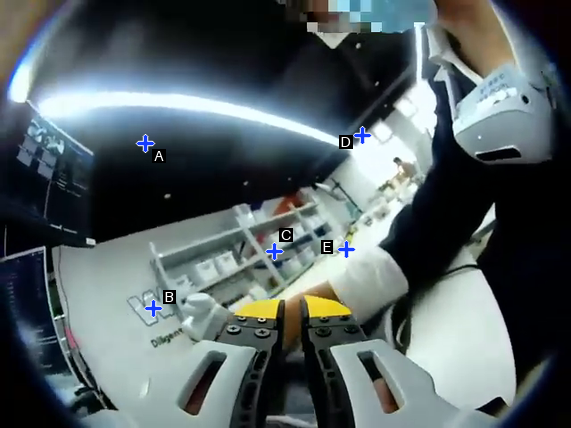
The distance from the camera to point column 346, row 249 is one hundred twenty-five centimetres.
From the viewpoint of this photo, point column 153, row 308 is one hundred eighty-five centimetres away.
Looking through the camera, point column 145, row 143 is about one hundred sixty-four centimetres away.
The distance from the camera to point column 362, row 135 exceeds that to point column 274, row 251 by two hundred seventeen centimetres.
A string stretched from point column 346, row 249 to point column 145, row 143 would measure two hundred thirty-seven centimetres.
